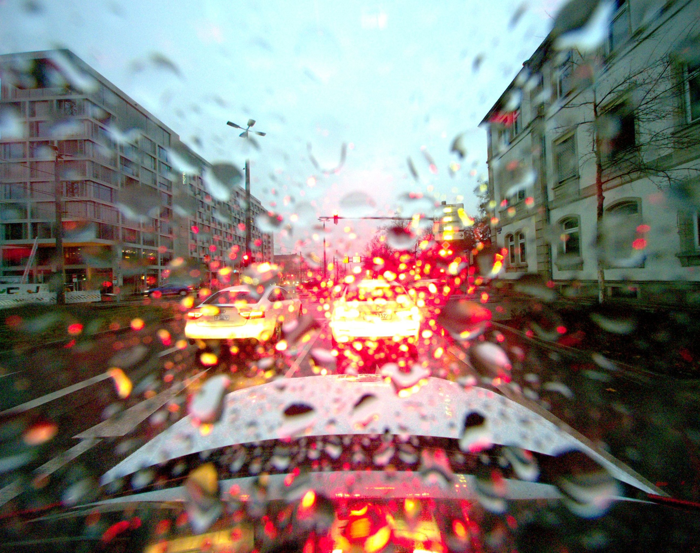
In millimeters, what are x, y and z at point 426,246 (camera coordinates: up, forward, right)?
(1806, 16682, 4530)

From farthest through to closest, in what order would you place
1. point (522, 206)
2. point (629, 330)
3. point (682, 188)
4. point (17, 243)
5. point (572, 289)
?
point (17, 243)
point (522, 206)
point (572, 289)
point (682, 188)
point (629, 330)

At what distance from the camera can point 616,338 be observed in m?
5.30

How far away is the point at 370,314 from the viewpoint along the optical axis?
16.2ft

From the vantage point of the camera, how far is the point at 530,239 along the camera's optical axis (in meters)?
14.5

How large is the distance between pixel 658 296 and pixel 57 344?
1693cm

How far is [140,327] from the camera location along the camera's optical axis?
8528mm

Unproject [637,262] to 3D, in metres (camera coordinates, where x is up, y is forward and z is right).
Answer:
(0.43, 9.04, 9.75)

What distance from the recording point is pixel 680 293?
25.7 ft

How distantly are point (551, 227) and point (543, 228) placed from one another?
0.32 meters

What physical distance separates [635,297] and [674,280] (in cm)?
132

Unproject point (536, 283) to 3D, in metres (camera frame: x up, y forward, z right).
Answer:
(-0.44, 13.98, 9.71)

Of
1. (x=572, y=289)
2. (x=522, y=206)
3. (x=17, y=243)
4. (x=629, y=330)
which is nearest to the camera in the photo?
(x=629, y=330)

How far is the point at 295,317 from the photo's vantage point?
7.76 m

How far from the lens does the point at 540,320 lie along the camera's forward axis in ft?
21.5

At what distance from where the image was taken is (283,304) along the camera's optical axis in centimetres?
665

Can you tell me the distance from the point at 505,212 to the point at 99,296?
32818mm

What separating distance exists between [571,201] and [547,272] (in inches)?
136

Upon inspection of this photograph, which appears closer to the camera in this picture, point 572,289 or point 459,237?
point 572,289

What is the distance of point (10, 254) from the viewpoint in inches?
1767

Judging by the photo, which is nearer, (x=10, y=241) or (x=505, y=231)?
(x=505, y=231)

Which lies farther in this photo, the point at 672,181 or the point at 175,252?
the point at 175,252

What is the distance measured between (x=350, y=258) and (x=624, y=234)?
200 ft
